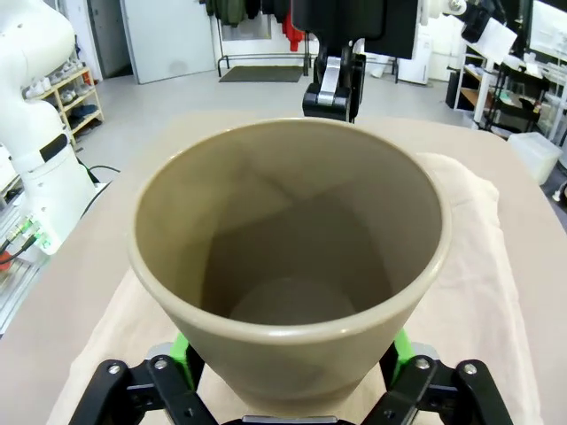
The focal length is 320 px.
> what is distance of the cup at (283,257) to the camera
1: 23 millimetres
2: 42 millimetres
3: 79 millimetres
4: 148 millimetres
4
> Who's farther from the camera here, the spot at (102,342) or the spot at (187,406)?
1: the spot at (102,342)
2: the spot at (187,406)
1
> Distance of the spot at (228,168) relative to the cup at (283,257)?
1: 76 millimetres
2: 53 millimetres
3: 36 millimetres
2
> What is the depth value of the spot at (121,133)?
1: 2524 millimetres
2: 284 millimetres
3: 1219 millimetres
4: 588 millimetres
1
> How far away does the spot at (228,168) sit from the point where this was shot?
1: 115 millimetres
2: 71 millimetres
1
